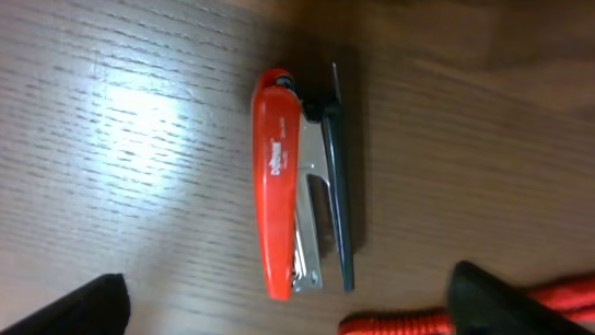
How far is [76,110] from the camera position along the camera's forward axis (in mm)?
134

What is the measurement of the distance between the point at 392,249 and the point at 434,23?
10.3cm

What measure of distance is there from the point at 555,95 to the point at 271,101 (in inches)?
4.17

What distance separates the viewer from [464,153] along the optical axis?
0.15 meters

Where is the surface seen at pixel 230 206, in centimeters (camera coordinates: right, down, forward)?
(-3.1, 1.8, 16.0)

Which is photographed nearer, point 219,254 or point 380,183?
point 380,183

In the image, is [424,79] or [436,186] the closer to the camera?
[424,79]

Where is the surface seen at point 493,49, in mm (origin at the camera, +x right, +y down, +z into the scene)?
(67, -41, 126)

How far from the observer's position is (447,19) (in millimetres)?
120

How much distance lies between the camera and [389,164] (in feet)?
0.49

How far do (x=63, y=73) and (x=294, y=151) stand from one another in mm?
91

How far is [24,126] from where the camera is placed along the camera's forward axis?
0.14m

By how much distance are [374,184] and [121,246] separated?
4.98 inches

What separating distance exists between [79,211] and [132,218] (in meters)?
0.03

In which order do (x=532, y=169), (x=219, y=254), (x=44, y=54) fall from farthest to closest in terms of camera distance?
(x=219, y=254) → (x=532, y=169) → (x=44, y=54)

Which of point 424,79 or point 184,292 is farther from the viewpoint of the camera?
point 184,292

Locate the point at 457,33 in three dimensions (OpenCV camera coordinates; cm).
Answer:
(5.4, -4.5, 12.2)

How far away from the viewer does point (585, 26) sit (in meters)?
0.12

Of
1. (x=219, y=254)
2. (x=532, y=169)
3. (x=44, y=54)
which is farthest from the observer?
(x=219, y=254)

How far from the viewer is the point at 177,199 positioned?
15.8 cm

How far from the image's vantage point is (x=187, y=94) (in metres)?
0.13

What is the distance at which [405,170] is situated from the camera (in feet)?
0.49

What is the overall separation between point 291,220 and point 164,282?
96 millimetres
